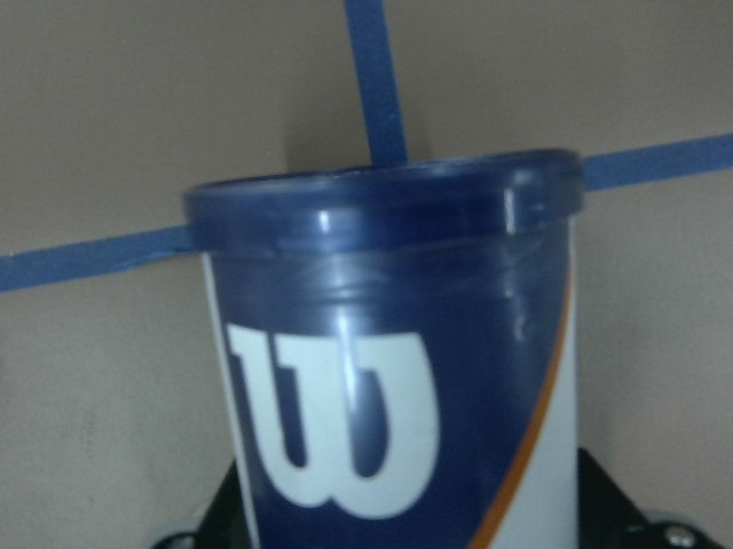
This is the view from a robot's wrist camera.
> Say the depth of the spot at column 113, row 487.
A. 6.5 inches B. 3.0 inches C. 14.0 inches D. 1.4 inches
A. 6.5 inches
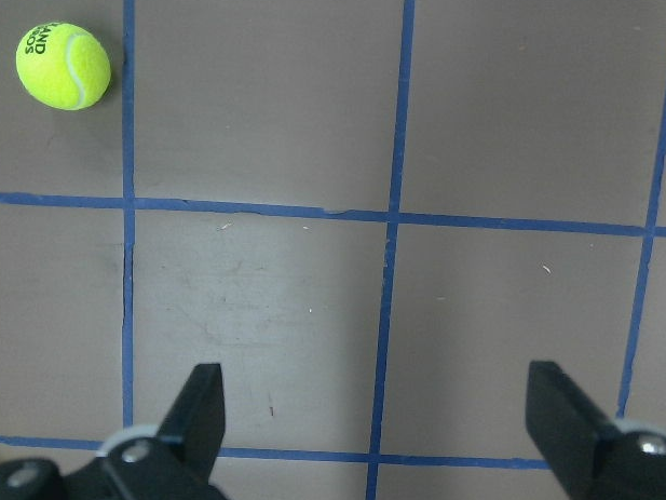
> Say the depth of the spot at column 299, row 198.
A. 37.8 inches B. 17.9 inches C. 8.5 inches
B. 17.9 inches
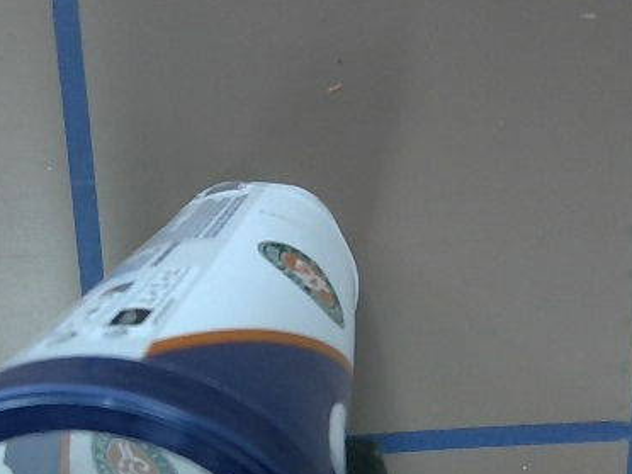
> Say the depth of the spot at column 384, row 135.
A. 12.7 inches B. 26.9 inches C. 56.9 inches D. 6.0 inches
A. 12.7 inches
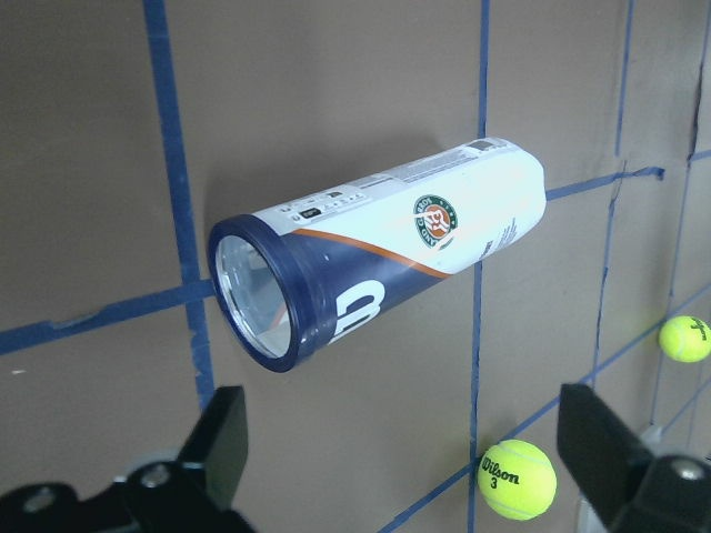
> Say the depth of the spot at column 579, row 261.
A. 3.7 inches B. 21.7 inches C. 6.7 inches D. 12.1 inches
B. 21.7 inches
